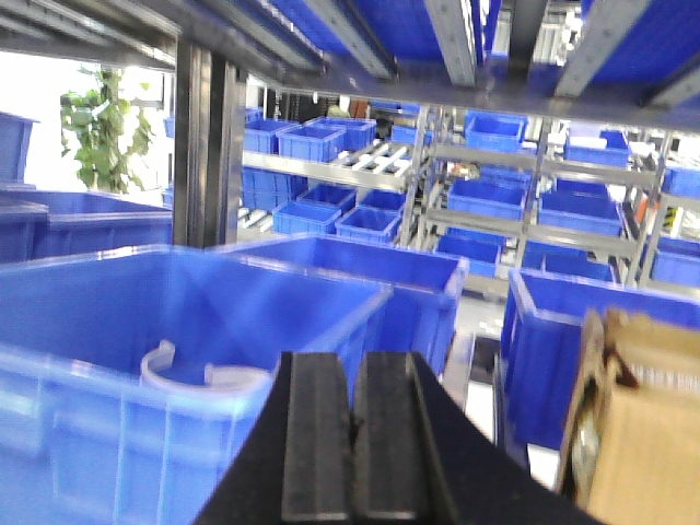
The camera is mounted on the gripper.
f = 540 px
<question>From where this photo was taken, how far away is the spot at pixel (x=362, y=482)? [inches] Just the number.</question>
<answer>3.2</answer>
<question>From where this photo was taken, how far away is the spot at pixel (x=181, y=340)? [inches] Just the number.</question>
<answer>28.9</answer>
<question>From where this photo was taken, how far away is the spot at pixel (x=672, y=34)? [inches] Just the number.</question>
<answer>27.1</answer>
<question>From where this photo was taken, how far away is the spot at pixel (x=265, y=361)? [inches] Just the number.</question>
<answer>27.9</answer>
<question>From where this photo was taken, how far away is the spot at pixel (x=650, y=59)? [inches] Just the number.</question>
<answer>31.3</answer>
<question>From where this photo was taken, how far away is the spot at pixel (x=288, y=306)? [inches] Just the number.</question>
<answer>27.4</answer>
